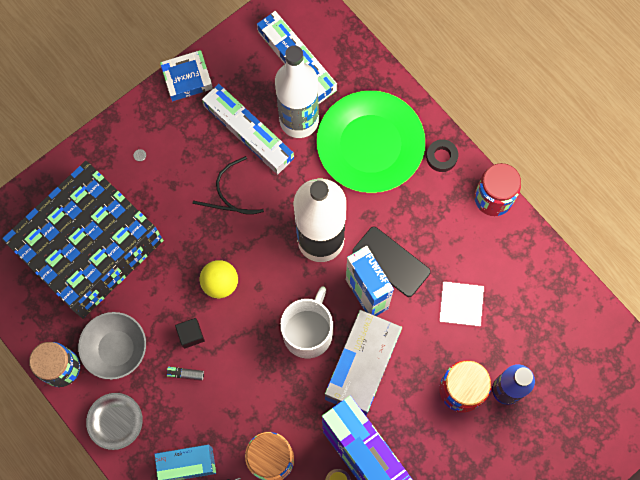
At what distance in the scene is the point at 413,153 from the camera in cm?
205.3

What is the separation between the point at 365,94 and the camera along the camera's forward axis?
2.081 meters

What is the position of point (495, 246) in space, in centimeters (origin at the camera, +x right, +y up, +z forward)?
(32.9, -1.2, 201.8)

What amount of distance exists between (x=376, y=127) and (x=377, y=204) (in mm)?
154

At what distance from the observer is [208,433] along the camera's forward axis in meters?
1.934

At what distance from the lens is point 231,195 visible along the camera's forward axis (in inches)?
80.66

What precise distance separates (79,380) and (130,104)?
0.542m

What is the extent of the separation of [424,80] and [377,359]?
4.033 feet

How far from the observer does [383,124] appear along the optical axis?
2079 millimetres

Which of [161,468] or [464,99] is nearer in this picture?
[161,468]

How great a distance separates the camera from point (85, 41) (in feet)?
9.672

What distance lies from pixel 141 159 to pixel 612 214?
1.334 metres

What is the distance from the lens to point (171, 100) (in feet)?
6.889

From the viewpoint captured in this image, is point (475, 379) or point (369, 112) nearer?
point (475, 379)

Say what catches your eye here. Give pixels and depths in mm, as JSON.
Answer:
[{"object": "box", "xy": [285, 38], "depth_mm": 2091}]

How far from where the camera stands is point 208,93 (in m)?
2.062

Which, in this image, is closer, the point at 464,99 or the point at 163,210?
the point at 163,210

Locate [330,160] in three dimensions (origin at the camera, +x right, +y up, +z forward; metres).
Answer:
(0.020, 0.151, 2.051)
